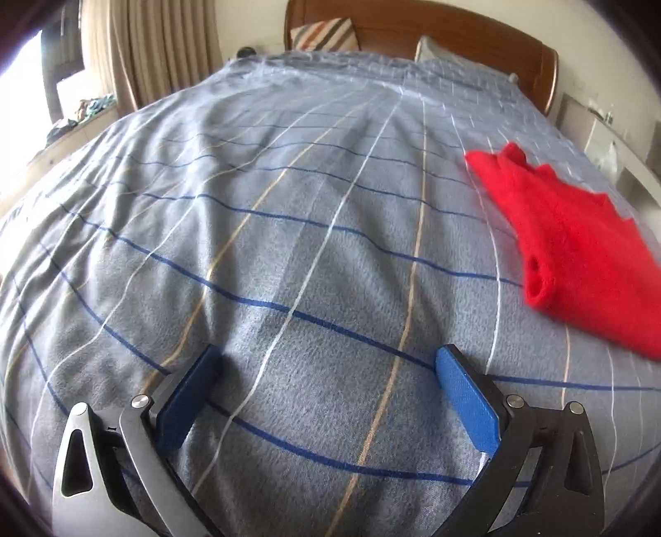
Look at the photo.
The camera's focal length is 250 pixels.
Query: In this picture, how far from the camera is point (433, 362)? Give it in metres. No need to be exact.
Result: 0.09 m
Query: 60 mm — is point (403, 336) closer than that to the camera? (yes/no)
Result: No
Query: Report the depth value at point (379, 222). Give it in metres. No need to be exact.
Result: 0.14 m
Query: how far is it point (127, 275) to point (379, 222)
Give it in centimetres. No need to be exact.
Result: 14 cm
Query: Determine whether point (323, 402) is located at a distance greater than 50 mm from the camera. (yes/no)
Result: Yes
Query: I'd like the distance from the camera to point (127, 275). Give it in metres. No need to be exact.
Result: 0.11 m
